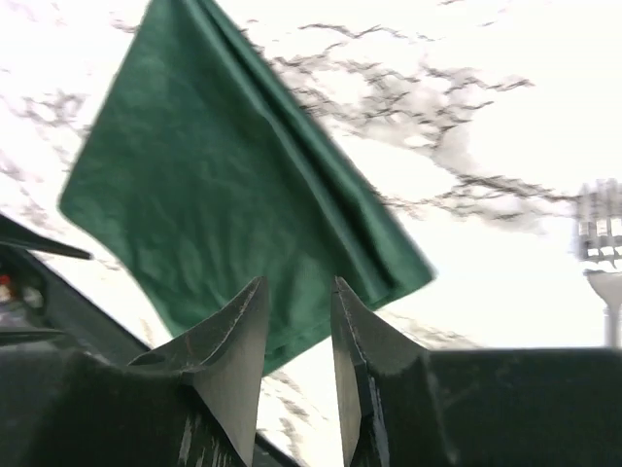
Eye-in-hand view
After a horizontal flip of this frame, like a selfie preview, where would the cloth at [206, 179] appear: right or left? Answer: Right
The cloth at [206, 179] sits toward which compass direction, east or west, if this photo was taken with the camera level and looking south? Answer: East
